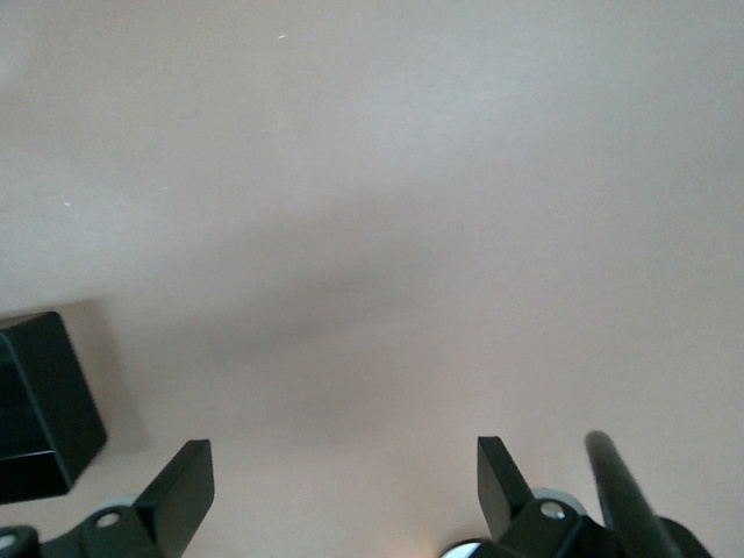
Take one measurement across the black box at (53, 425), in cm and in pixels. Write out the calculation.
Actual size ≈ 25.9 cm
Edge pixels: (53, 313), (53, 495)
Size in pixels = 495 − 313 = 182 px
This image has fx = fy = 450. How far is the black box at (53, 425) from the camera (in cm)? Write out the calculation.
Distance = focal length × actual size / size in pixels = 450 × 25.9 / 182 = 64.0 cm
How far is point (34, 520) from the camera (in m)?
0.761
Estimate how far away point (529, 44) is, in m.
0.535
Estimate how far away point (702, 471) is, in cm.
67.5
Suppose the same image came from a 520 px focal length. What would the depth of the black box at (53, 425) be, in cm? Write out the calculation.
Distance = focal length × actual size / size in pixels = 520 × 25.9 / 182 = 74.0 cm
